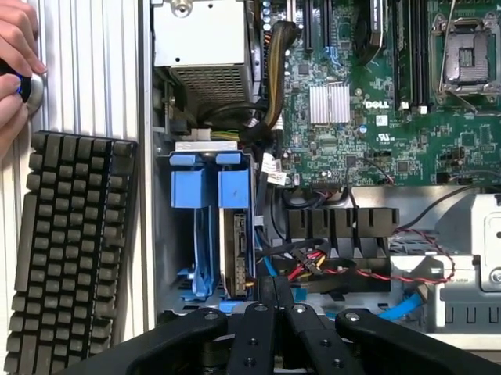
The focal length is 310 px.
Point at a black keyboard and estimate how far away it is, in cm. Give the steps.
Location: (77, 223)
Edges: (18, 251), (119, 263)
Apparent size = sqrt((119 - 18)^2 + (263 - 251)^2) = 102 px
True size: about 12.1 cm
Distance = focal length * true size / apparent size = 310 * 12.1 / 102 = 36.8 cm
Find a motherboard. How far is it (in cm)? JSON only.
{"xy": [394, 87], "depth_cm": 34.9}
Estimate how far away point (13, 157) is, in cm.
39.1
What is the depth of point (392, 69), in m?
0.350
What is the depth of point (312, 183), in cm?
35.1
